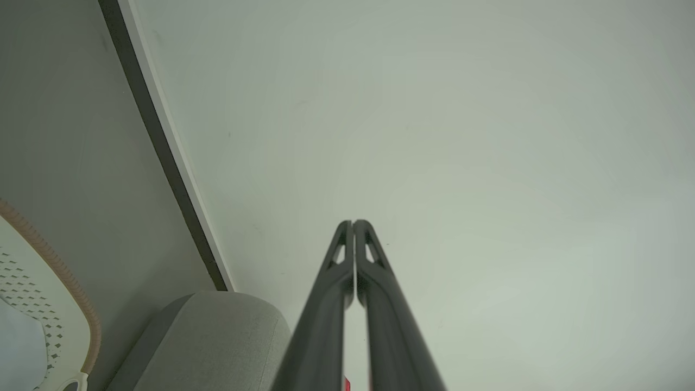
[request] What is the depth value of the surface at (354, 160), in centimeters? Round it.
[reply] 66 centimeters
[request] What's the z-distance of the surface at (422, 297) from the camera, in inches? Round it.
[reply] 37 inches
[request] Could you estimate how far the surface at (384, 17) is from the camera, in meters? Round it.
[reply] 0.49 meters
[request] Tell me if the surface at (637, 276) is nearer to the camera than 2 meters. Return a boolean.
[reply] true
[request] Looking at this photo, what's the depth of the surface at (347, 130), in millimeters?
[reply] 613 millimeters
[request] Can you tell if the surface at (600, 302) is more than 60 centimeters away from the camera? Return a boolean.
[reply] true
